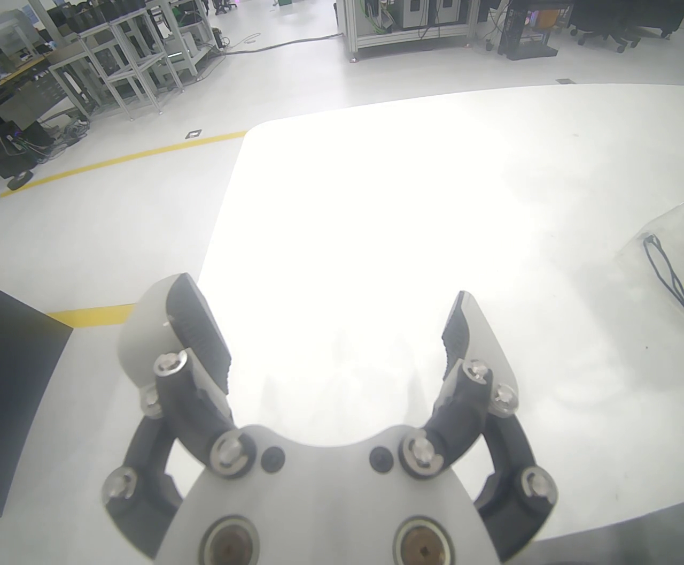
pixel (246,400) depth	20.5 cm
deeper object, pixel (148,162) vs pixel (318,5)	pixel (318,5)
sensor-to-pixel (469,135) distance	37.3 cm
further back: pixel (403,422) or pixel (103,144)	pixel (103,144)
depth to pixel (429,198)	30.8 cm
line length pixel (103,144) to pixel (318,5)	451.0 cm
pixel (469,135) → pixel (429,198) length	16.2 cm
